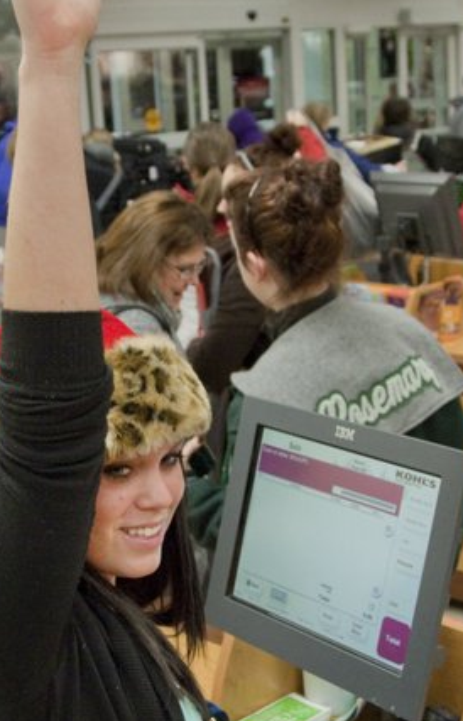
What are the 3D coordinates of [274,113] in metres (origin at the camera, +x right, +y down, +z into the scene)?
(0.40, -2.27, 11.27)

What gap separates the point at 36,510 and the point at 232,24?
33.2ft

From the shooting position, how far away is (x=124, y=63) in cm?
997

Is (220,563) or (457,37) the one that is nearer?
(220,563)

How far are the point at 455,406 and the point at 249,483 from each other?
0.79 m

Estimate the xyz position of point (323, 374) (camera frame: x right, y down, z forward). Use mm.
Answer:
(179, 26, 2353)

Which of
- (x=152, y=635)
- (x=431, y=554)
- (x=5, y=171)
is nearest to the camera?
(x=152, y=635)

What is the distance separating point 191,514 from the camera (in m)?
2.25

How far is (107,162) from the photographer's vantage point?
25.2 feet

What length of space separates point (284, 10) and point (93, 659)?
10541 millimetres

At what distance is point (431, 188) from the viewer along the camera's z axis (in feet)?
16.3

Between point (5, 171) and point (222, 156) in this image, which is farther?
point (5, 171)

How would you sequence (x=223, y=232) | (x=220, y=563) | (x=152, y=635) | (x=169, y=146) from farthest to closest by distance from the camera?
(x=169, y=146)
(x=223, y=232)
(x=220, y=563)
(x=152, y=635)

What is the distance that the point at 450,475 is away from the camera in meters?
1.55

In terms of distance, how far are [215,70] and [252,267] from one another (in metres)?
8.64

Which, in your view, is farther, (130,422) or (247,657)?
(247,657)

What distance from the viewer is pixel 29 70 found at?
38.6 inches

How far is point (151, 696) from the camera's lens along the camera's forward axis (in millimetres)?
1153

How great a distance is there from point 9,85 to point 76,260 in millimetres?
8597

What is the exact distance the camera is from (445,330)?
184 inches

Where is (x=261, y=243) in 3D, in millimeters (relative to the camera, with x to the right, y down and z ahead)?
(61, -239, 2497)

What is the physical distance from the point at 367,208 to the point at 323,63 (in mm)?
6592

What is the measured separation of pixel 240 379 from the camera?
238cm
